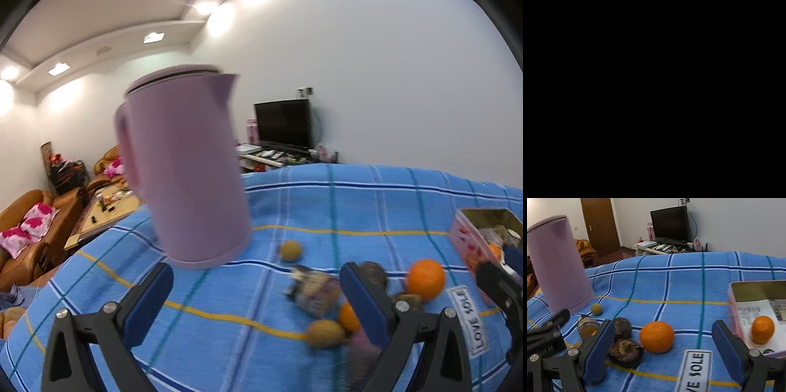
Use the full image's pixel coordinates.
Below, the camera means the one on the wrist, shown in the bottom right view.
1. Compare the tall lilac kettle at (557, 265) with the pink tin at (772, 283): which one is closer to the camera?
the pink tin
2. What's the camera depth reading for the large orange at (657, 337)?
17.6 centimetres
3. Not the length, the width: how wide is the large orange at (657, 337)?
4.7 centimetres
